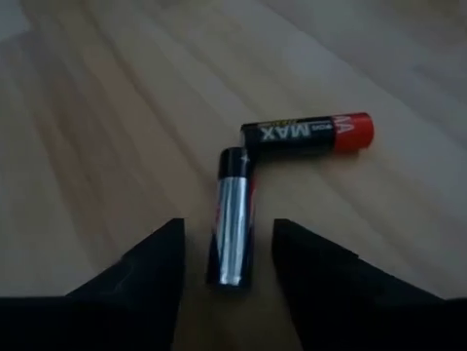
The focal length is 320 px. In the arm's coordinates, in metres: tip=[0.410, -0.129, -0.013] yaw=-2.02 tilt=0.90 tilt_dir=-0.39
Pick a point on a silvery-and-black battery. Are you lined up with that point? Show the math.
Silvery-and-black battery: at (234, 226)
Spot straight below the gripper: (230, 230)
Error right in the picture: about 0.001 m
Error up in the picture: about -0.002 m
Picture right, in the arm's axes = (cos(yaw), sin(yaw)) = (cos(-2.02), sin(-2.02)) = (-0.434, -0.901)
Picture up, in the arm's axes = (-sin(yaw), cos(yaw)) = (0.901, -0.434)
Move = error right * picture right + error up * picture up = 0.001 * (-0.434, -0.901) + (-0.002) * (0.901, -0.434) = (-0.002, 0.000) m
New position = tip + move = (0.410, -0.129) + (-0.002, 0.000) = (0.408, -0.129) m
Distance to move = sqrt((-0.002)^2 + 0.000^2) = 0.002 m
Lined up (within 0.02 m)? 0.002 < 0.02, so yes
